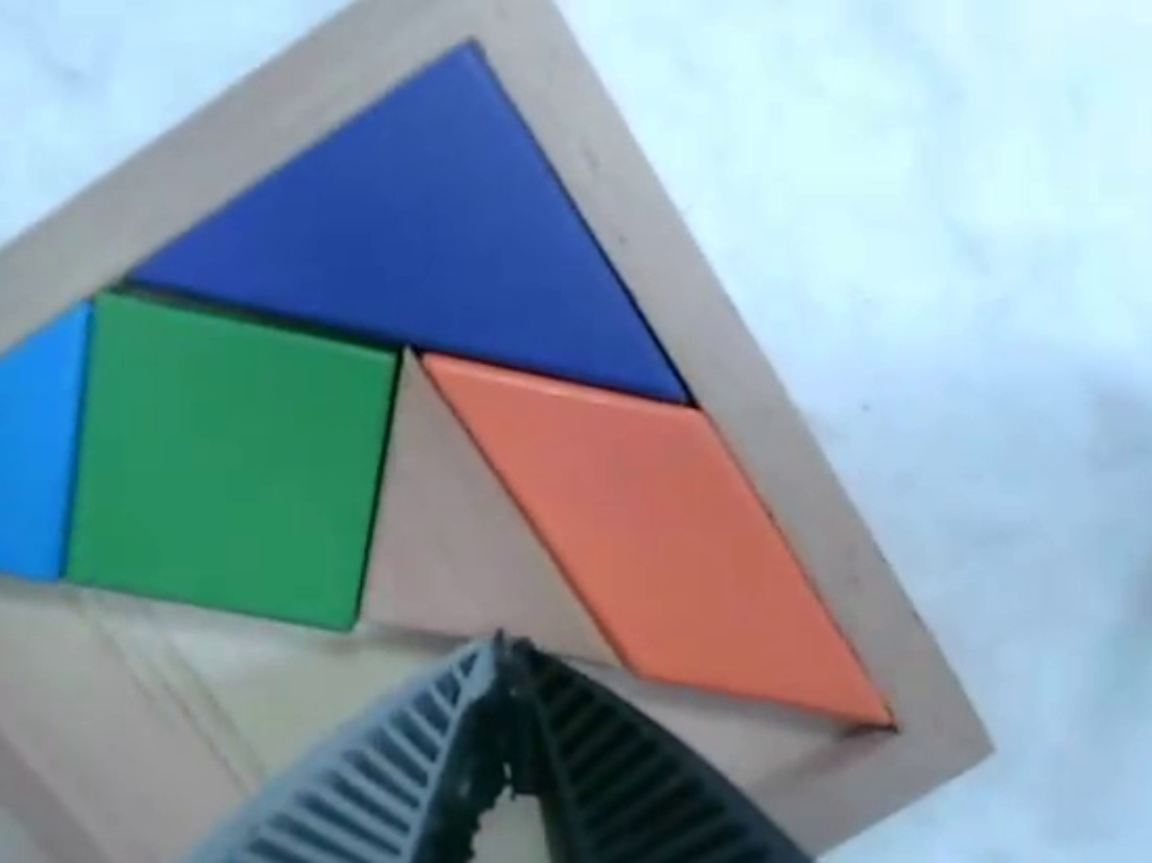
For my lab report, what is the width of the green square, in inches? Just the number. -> 1.4
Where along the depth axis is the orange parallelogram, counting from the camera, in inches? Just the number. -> 4.6
